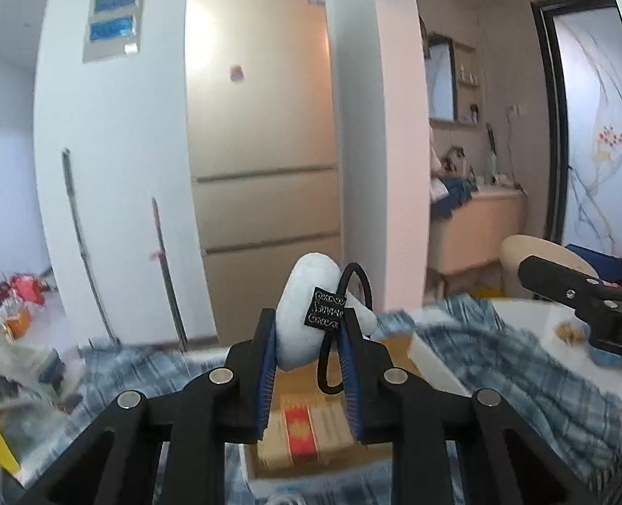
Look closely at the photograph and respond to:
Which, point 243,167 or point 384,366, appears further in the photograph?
point 243,167

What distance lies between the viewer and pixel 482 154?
191.2cm

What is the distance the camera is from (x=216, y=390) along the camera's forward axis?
0.069m

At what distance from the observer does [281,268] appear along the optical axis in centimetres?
114.4

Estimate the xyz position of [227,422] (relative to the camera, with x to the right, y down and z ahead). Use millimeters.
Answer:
(-19, 40, 63)

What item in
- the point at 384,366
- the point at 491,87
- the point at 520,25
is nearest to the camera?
the point at 384,366

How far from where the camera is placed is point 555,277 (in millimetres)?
126

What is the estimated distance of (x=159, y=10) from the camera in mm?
1086

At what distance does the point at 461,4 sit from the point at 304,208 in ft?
6.840

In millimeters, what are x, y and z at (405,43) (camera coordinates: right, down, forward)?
(428, -932, 1110)

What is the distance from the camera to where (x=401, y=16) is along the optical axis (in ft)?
3.486

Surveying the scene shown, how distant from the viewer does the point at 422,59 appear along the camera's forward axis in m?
1.154

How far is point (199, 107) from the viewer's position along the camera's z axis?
0.897m

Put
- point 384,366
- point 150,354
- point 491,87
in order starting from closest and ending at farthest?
1. point 384,366
2. point 150,354
3. point 491,87

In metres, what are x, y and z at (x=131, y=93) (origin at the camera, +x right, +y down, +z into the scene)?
(-0.893, -0.779, 1.194)

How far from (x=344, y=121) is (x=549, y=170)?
1.370 metres

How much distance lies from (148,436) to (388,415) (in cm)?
5.8

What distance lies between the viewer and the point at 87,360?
347 millimetres

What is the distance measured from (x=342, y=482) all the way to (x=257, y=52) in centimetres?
114.1

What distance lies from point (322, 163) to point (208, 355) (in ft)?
2.700

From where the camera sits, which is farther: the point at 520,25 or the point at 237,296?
the point at 520,25

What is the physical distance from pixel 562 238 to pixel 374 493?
6.893 ft

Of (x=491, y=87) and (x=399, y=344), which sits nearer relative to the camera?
(x=399, y=344)
